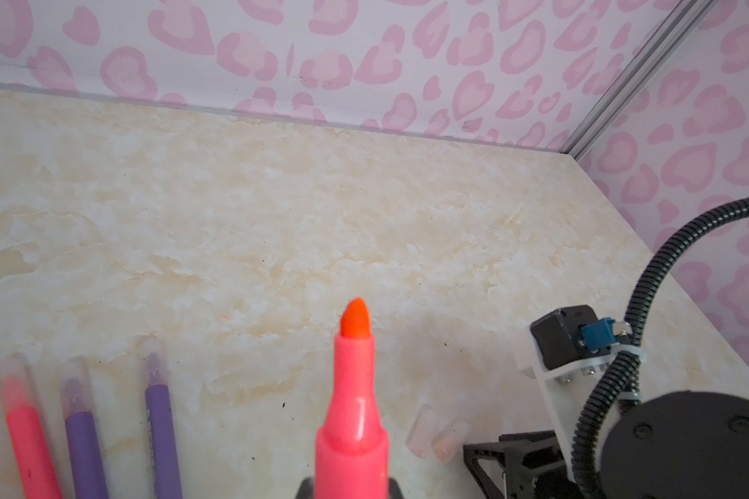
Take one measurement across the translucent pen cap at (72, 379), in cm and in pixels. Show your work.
Actual span ≈ 3.8 cm
Edge pixels: (69, 359), (79, 411)
Apparent span = sqrt((79 - 69)^2 + (411 - 359)^2) = 53 px
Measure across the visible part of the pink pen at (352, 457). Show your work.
Actual span ≈ 1.4 cm
Edge pixels: (315, 457), (387, 458)
Apparent span = sqrt((387 - 315)^2 + (458 - 457)^2) = 72 px
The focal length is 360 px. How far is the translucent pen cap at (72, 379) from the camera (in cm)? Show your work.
Distance from the camera = focal length * actual span / apparent span = 360 * 3.8 / 53 = 25.8 cm
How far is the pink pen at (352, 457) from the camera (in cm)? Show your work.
Distance from the camera = focal length * actual span / apparent span = 360 * 1.4 / 72 = 7.0 cm
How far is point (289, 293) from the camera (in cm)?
34.6
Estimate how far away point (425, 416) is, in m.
0.32
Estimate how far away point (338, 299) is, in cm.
36.0
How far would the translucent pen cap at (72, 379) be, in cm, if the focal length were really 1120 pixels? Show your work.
Distance from the camera = focal length * actual span / apparent span = 1120 * 3.8 / 53 = 80.3 cm
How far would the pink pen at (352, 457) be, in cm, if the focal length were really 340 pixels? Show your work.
Distance from the camera = focal length * actual span / apparent span = 340 * 1.4 / 72 = 6.6 cm
